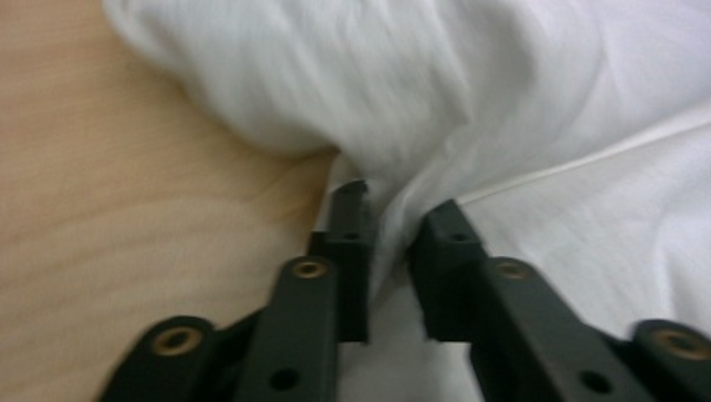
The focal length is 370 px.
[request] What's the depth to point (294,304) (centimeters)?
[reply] Approximately 6.1cm.
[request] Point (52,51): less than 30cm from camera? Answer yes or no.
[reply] Yes
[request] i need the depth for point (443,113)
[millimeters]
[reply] It's roughly 112mm from the lens.
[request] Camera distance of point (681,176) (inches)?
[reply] It's about 4.9in away.
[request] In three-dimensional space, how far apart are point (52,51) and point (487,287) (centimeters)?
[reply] About 17.3cm, straight-line.
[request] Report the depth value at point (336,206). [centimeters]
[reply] I'd say 8.8cm.
